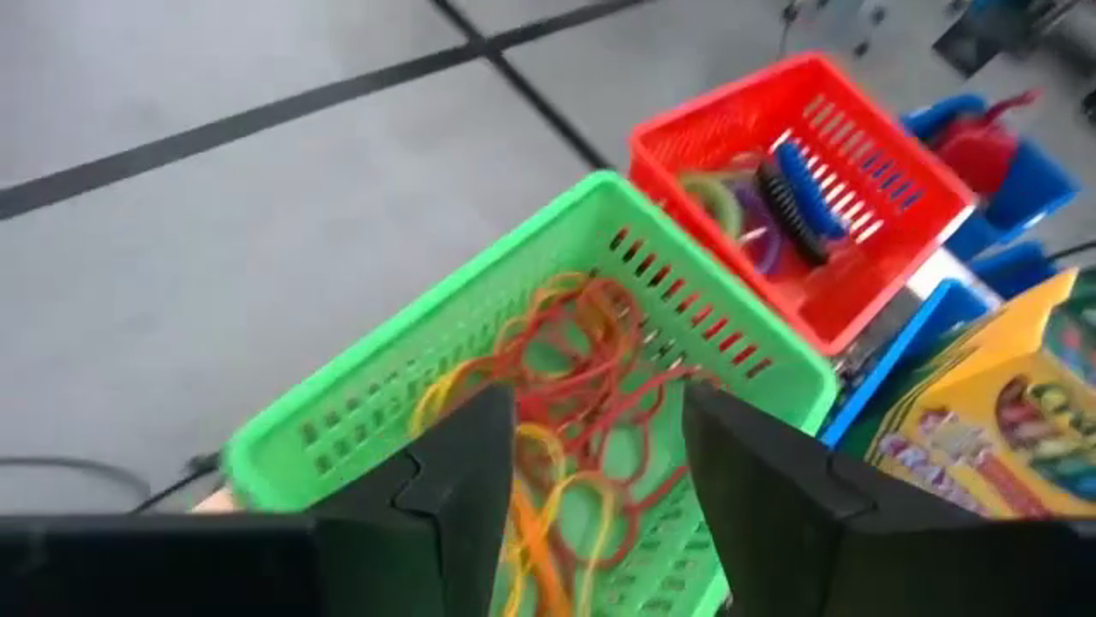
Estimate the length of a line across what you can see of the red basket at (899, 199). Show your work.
Physical size ~ 11.2 cm
Opposite edges: (704, 96), (905, 280)
Apparent size = sqrt((905 - 704)**2 + (280 - 96)**2) = 273 px
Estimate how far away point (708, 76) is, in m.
2.014
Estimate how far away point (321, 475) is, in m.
0.168
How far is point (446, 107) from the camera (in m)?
1.606
